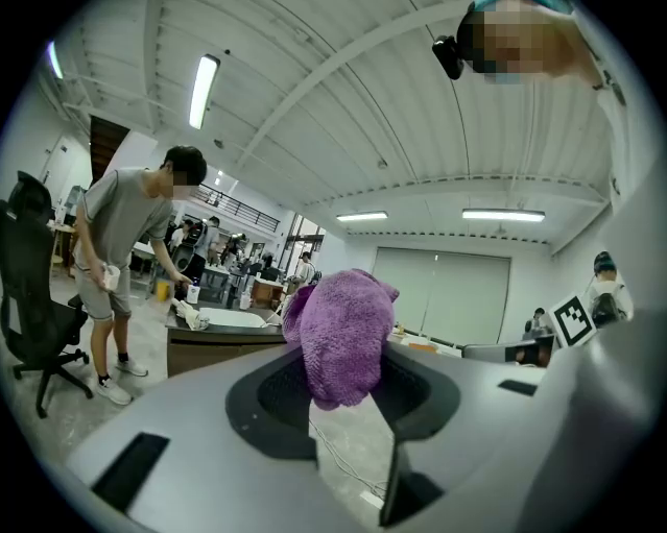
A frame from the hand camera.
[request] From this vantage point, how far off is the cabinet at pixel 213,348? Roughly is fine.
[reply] 0.6 m
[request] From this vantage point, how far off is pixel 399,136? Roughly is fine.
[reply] 1.4 m
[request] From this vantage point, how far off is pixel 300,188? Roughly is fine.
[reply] 3.2 m
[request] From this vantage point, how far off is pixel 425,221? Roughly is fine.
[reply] 3.1 m
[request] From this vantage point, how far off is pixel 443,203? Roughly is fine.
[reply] 2.3 m
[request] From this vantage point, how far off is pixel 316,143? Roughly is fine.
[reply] 1.8 m
